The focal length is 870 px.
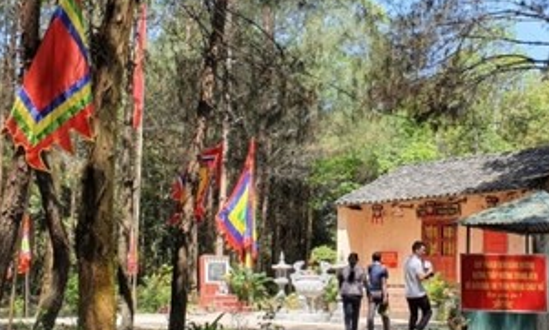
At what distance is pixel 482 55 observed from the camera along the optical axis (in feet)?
58.4

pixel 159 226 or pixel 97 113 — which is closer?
pixel 97 113

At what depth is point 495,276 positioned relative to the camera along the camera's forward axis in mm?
10094

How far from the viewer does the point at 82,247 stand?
1049cm

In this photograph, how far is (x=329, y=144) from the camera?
34029mm

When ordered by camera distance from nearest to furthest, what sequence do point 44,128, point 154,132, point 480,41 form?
point 44,128 < point 480,41 < point 154,132

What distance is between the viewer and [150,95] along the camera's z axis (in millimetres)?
32431

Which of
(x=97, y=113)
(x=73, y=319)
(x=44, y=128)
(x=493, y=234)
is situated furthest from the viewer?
(x=493, y=234)

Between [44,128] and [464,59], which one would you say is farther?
[464,59]

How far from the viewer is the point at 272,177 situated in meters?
35.7

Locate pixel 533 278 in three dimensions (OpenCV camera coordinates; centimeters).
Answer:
(304, 133, 1008)

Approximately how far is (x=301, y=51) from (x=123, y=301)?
19730 millimetres

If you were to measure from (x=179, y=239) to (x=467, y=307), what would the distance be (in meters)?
3.85

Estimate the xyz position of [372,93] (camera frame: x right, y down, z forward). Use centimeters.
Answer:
(197, -142, 1729)

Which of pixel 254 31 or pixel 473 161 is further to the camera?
pixel 473 161

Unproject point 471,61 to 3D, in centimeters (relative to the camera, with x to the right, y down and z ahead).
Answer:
(395, -209, 1722)

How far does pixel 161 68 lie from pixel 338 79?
681 centimetres

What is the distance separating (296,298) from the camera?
23.9m

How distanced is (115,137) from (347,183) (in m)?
28.2

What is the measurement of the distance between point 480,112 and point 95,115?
34.2 feet

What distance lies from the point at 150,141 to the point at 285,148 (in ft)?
17.7

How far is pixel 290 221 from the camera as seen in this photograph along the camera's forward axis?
134 feet

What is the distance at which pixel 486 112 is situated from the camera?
63.1 feet
